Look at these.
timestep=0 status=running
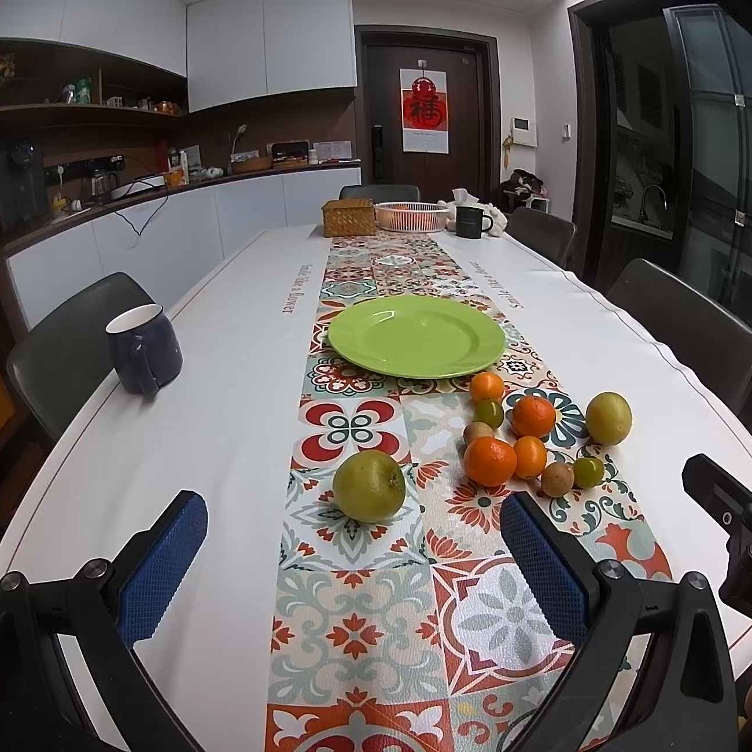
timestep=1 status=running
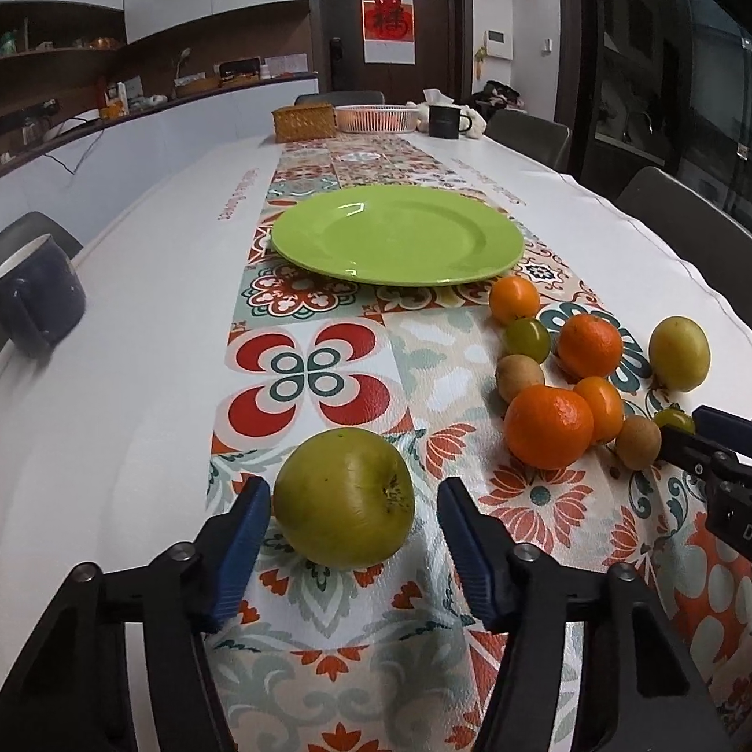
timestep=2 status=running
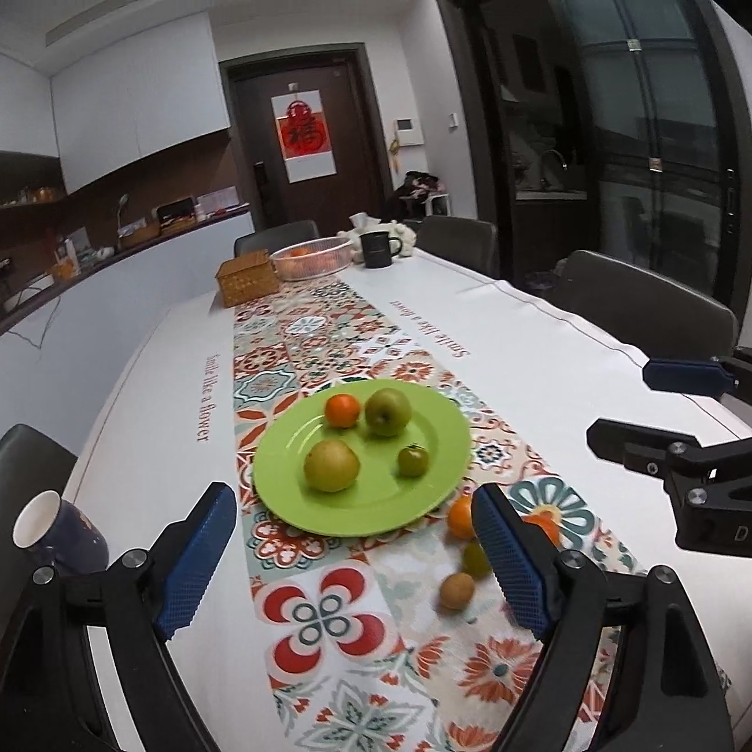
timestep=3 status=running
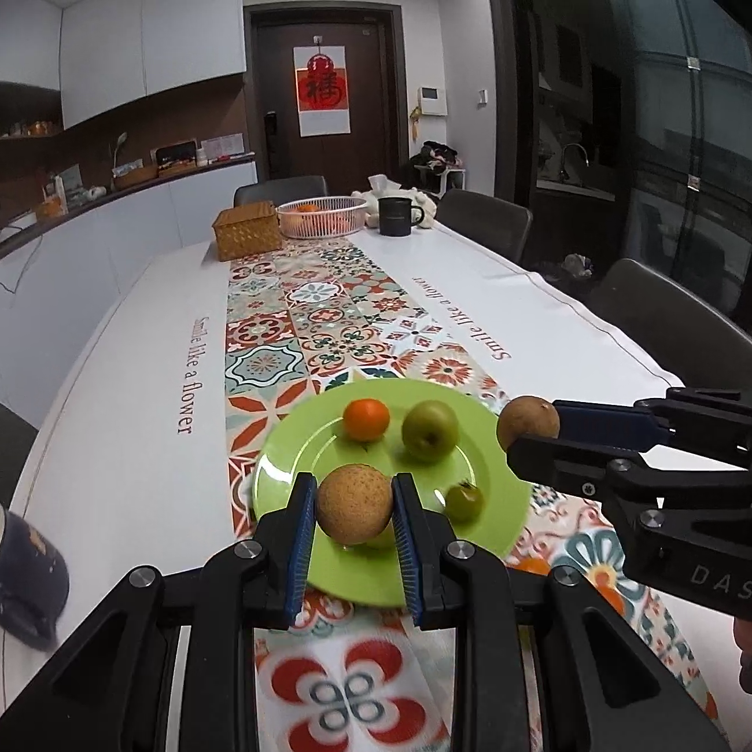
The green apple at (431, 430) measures 5 centimetres across.
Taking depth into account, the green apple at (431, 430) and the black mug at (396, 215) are 72 centimetres apart.
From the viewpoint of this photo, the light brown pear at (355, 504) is 11 centimetres away.
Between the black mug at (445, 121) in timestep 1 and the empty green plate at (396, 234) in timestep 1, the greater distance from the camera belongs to the black mug.
